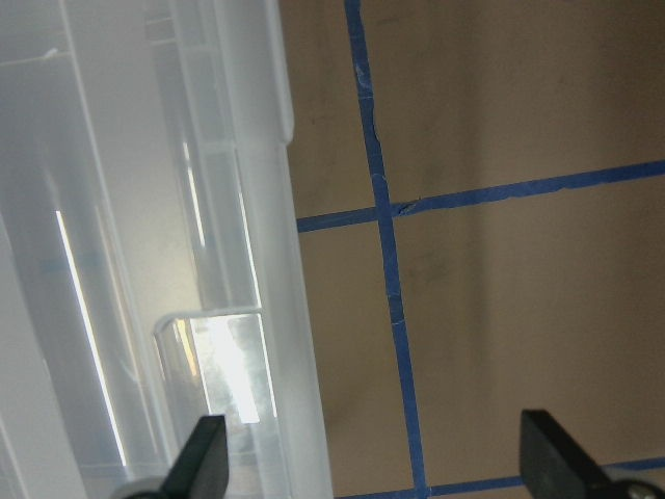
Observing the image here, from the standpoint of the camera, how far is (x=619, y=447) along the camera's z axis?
0.385 metres

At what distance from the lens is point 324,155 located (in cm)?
32.4

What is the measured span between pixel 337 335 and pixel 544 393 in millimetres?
167

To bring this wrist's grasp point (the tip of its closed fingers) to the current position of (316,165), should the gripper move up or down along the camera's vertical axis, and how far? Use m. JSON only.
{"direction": "up", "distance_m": 0.114}

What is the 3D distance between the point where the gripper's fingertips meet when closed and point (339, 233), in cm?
19.1

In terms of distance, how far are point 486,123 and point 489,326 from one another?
0.146 m

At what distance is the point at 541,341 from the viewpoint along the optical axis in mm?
359

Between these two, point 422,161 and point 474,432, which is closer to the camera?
point 422,161

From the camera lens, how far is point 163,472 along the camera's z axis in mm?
382

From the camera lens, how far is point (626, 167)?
0.324m

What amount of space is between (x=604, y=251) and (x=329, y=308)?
0.198 metres

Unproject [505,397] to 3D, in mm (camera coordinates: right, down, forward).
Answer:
(132, 114, 373)

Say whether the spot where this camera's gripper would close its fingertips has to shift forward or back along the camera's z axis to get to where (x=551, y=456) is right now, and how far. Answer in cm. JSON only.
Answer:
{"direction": "back", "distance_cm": 3.7}

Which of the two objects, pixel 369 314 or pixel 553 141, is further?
pixel 369 314

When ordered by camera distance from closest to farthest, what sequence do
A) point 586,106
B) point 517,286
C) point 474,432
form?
point 586,106 < point 517,286 < point 474,432

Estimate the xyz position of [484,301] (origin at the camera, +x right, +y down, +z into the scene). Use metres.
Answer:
(0.109, 0.038, 0.351)

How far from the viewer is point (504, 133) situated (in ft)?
1.045

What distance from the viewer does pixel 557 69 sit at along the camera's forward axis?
307mm

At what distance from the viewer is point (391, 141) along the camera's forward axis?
0.321m

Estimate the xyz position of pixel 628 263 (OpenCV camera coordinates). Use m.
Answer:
(0.208, 0.010, 0.342)

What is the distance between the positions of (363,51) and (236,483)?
0.322m

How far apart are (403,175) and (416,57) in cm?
7.4

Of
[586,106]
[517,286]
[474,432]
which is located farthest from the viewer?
[474,432]

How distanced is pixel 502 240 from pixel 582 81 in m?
0.114

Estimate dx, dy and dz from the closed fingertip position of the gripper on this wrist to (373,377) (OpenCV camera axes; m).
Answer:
(0.018, 0.040, 0.209)

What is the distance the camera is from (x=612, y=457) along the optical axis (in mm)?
387

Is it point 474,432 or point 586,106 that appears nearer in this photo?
point 586,106
